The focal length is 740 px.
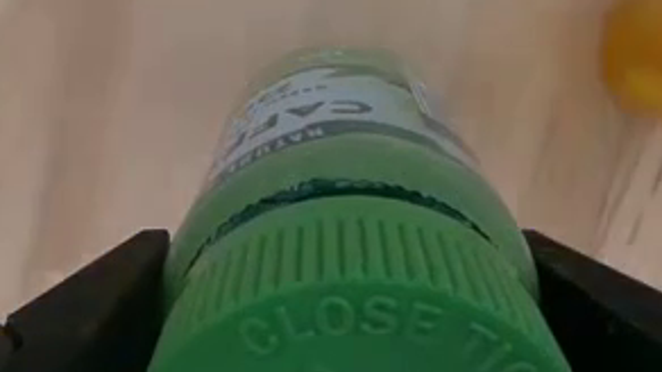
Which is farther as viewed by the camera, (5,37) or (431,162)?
(5,37)

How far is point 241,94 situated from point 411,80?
59 mm

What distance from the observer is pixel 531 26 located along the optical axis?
17.0 centimetres

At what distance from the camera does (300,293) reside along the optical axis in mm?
64

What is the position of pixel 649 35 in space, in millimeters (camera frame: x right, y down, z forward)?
(65, -31, 154)

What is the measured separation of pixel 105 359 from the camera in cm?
7.5

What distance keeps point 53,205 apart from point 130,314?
0.369 feet

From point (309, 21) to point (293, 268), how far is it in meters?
0.11

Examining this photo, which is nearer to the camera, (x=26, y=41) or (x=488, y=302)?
(x=488, y=302)

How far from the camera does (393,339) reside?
6.6 cm

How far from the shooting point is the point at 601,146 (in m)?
0.18

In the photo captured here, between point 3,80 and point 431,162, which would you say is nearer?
point 431,162

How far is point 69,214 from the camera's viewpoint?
0.18 m

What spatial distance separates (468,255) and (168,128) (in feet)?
0.39

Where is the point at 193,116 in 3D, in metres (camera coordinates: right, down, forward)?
(-0.034, -0.017, 0.177)

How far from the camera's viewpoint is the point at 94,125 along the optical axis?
17.8 cm

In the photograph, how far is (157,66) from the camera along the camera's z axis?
17.4 cm

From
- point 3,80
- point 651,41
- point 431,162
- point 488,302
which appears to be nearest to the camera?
point 488,302

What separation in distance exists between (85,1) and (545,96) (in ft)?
0.36

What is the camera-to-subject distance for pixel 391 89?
113 millimetres

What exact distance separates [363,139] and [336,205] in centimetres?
1.6

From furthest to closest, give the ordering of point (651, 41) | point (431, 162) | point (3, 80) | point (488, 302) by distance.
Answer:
1. point (3, 80)
2. point (651, 41)
3. point (431, 162)
4. point (488, 302)

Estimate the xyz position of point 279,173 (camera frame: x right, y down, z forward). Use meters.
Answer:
(-0.006, -0.002, 0.085)
